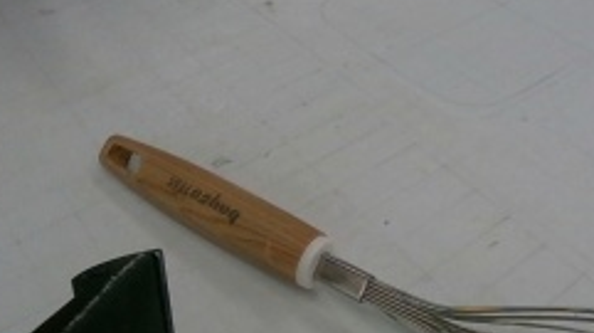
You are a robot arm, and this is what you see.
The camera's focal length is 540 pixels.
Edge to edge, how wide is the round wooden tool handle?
I'd estimate 0.9 inches.
